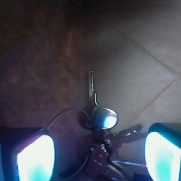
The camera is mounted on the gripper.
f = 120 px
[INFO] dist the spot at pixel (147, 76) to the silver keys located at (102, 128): 5.3 cm
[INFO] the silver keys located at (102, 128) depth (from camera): 10.0 cm
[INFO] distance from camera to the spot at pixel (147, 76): 8.9 cm
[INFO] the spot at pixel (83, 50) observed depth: 11.8 cm
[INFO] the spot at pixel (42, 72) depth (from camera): 9.8 cm
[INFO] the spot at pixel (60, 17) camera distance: 10.4 cm
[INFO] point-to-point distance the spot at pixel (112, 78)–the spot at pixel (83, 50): 4.1 cm
